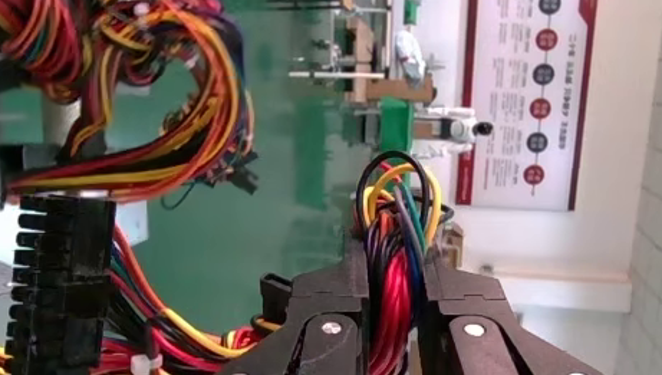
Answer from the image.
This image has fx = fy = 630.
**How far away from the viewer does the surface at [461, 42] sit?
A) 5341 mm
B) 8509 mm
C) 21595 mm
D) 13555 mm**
B) 8509 mm

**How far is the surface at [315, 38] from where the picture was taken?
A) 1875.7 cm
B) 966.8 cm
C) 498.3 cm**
C) 498.3 cm

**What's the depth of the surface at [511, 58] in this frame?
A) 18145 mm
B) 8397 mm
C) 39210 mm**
B) 8397 mm

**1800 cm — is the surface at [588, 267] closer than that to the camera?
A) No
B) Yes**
B) Yes

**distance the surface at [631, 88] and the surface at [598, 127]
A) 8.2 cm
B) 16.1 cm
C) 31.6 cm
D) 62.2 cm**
D) 62.2 cm

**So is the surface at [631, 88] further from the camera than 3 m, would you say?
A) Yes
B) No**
A) Yes

